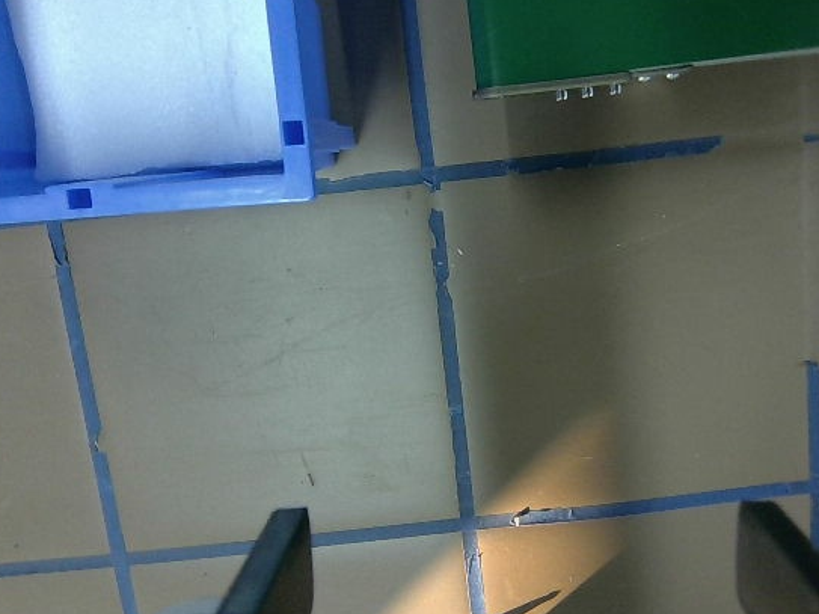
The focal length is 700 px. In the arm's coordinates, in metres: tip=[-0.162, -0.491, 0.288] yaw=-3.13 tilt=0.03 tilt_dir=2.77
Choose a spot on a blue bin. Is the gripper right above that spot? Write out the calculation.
Blue bin: pixel (139, 189)
Going straight down, the gripper lands at: (475, 303)
Error right in the picture ≈ -0.146 m
Error up in the picture ≈ 0.078 m
Picture right, in the arm's axes = (cos(yaw), sin(yaw)) = (cos(-3.13), sin(-3.13)) = (-1.000, -0.012)
Picture up, in the arm's axes = (-sin(yaw), cos(yaw)) = (0.012, -1.000)
Move = error right * picture right + error up * picture up = -0.146 * (-1.000, -0.012) + 0.078 * (0.012, -1.000) = (0.147, -0.076) m
New position = tip + move = (-0.162, -0.491) + (0.147, -0.076) = (-0.015, -0.567) m
Distance to move = sqrt(0.147^2 + (-0.076)^2) = 0.165 m
Lined up (within 0.02 m)? 0.165 >= 0.02, so no
